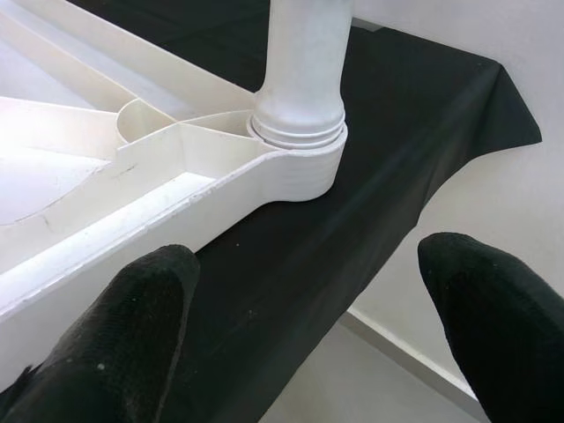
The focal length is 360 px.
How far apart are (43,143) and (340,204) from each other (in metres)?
0.197

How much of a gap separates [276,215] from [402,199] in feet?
0.356

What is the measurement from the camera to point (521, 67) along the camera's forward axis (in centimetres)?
41.5

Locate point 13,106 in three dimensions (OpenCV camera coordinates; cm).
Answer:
(-17.0, -6.6, 22.6)

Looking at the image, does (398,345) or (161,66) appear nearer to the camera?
(161,66)

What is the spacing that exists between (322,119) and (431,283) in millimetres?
116

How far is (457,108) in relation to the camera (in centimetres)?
34.8

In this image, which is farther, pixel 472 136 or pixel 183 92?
pixel 472 136

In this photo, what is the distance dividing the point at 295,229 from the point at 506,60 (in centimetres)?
38.1

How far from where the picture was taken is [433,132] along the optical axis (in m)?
0.310

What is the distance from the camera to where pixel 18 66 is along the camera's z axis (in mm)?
307

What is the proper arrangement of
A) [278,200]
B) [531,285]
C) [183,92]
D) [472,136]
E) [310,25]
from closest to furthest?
[531,285], [310,25], [278,200], [183,92], [472,136]

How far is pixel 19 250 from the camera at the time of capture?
169mm

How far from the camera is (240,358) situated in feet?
0.525

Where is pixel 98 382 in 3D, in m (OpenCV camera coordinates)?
(-0.028, 0.026, 0.055)

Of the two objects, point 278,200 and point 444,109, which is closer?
point 278,200

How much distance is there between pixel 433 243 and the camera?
9.8 cm

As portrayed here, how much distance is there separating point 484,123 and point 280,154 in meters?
0.347

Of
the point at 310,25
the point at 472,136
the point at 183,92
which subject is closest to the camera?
the point at 310,25

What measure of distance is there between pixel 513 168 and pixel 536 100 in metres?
0.091

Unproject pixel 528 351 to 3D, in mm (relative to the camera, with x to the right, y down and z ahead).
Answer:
(43, 25, 63)

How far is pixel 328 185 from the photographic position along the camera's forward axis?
223 mm

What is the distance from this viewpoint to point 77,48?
0.329 m
